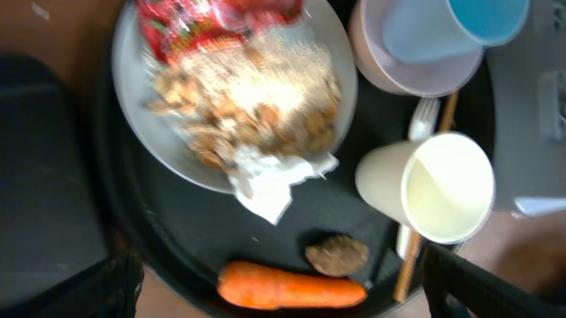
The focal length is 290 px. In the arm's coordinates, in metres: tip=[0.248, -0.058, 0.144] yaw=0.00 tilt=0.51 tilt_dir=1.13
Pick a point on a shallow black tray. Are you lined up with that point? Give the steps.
Shallow black tray: at (191, 230)
Where the gripper would land: (239, 199)
Offset right in the picture ≈ -0.039 m
Offset up in the picture ≈ -0.025 m
Picture right, in the arm's axes = (cos(yaw), sin(yaw)) = (cos(0.00), sin(0.00)) = (1.000, 0.000)
Picture up, in the arm's axes = (-sin(yaw), cos(yaw)) = (0.000, 1.000)
Move = offset right × picture right + offset up × picture up = -0.039 × (1.000, 0.000) + (-0.025) × (0.000, 1.000) = (-0.039, -0.025) m
Target = tip + move = (0.248, -0.058) + (-0.039, -0.025) = (0.209, -0.083) m
Length of the move = √((-0.039)² + (-0.025)²) = 0.046 m
Lined up (within 0.02 m)? 0.046 ≥ 0.02, so no
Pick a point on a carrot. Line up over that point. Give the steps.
Carrot: at (256, 286)
Where the gripper would land: (239, 199)
Offset right in the picture ≈ 0.012 m
Offset up in the picture ≈ -0.065 m
Picture right, in the arm's axes = (cos(yaw), sin(yaw)) = (cos(0.00), sin(0.00)) = (1.000, 0.000)
Picture up, in the arm's axes = (-sin(yaw), cos(yaw)) = (0.000, 1.000)
Move = offset right × picture right + offset up × picture up = 0.012 × (1.000, 0.000) + (-0.065) × (0.000, 1.000) = (0.012, -0.065) m
Target = tip + move = (0.248, -0.058) + (0.012, -0.065) = (0.260, -0.123) m
Length of the move = √(0.012² + (-0.065)²) = 0.066 m
Lined up before the move (within 0.02 m)? 0.066 ≥ 0.02, so no
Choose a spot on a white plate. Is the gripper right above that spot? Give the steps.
White plate: at (162, 141)
Where the gripper would land: (239, 199)
Offset right in the picture ≈ -0.060 m
Offset up in the picture ≈ 0.046 m
Picture right, in the arm's axes = (cos(yaw), sin(yaw)) = (cos(0.00), sin(0.00)) = (1.000, 0.000)
Picture up, in the arm's axes = (-sin(yaw), cos(yaw)) = (0.000, 1.000)
Move = offset right × picture right + offset up × picture up = -0.060 × (1.000, 0.000) + 0.046 × (0.000, 1.000) = (-0.060, 0.046) m
Target = tip + move = (0.248, -0.058) + (-0.060, 0.046) = (0.188, -0.012) m
Length of the move = √((-0.060)² + 0.046²) = 0.076 m
Lined up (within 0.02 m)? 0.076 ≥ 0.02, so no
